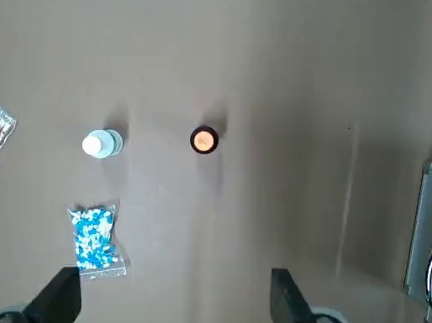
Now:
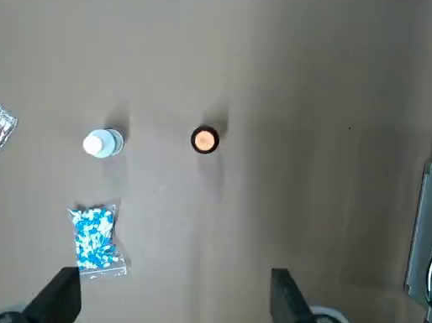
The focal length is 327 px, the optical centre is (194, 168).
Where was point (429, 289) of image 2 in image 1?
[428, 288]
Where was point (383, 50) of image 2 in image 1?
[382, 50]
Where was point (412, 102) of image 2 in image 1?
[411, 102]
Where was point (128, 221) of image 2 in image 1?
[127, 222]
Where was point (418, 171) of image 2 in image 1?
[418, 171]
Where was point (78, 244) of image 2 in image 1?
[78, 245]
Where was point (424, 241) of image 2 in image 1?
[423, 240]
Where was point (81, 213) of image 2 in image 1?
[80, 213]
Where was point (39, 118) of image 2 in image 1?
[38, 119]
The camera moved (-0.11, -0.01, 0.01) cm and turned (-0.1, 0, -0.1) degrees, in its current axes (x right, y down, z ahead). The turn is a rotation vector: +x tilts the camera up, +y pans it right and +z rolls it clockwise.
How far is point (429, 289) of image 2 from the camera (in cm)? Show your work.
Match in image 1: (428, 288)
Lens distortion: small
With the camera's turn undone = (428, 288) rotated by (0.1, 0, 0.1) degrees = (428, 288)
Shift in x = 428 - 429 = -1 px, too small to triangulate
Estimated depth ≈ 40.1 cm
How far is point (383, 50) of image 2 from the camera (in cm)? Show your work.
Match in image 1: (382, 50)
Lens distortion: small
With the camera's turn undone = (382, 50) rotated by (0.1, 0, 0.1) degrees = (382, 50)
Shift in x = 382 - 383 = -1 px, too small to triangulate
Estimated depth ≈ 54.8 cm
